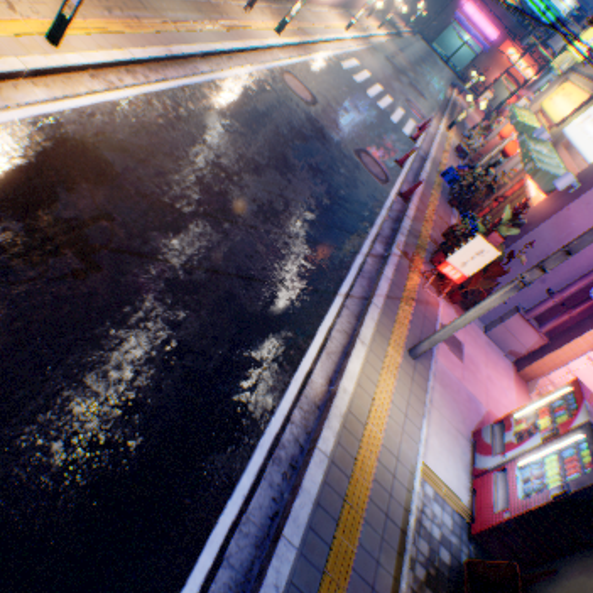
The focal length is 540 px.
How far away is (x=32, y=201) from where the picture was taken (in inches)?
243

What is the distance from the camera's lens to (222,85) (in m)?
12.2

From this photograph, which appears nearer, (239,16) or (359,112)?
(239,16)

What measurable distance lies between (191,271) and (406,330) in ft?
16.0

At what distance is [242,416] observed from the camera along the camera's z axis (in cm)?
652

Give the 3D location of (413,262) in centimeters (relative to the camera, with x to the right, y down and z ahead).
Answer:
(278, -83, 1314)

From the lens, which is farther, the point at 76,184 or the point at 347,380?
the point at 347,380

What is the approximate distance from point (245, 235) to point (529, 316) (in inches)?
306

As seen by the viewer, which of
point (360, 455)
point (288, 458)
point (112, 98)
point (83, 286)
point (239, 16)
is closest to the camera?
point (83, 286)

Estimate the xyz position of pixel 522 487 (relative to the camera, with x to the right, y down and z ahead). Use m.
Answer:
(3.30, 2.78, 8.12)

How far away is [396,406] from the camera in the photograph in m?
8.69

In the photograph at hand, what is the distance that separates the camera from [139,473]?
5.13 m

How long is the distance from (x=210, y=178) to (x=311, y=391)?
4132 millimetres

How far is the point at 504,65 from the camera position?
55482 mm

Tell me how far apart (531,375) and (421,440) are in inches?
241

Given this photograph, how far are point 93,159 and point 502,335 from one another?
407 inches

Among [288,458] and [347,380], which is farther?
[347,380]

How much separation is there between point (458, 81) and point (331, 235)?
163 feet

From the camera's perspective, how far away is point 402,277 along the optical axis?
39.8 feet

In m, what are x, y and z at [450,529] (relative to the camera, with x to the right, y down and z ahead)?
(2.14, 3.27, 7.77)

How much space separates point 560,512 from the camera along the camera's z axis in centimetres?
734

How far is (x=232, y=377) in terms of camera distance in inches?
267

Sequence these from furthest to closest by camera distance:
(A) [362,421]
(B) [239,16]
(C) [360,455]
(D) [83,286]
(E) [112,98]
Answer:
(B) [239,16] → (E) [112,98] → (A) [362,421] → (C) [360,455] → (D) [83,286]
